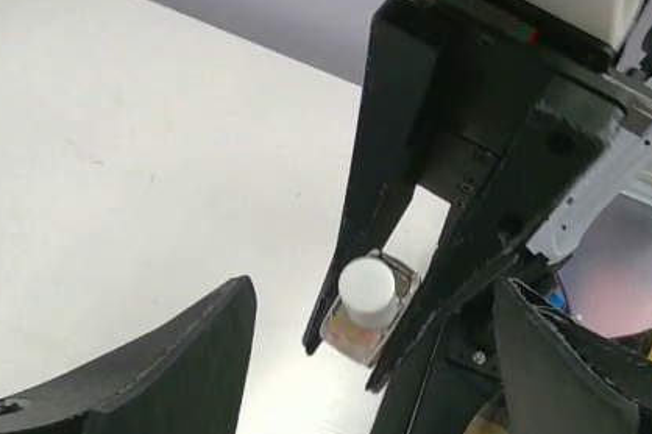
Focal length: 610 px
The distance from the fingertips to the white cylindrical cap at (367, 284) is 1.4 inches.
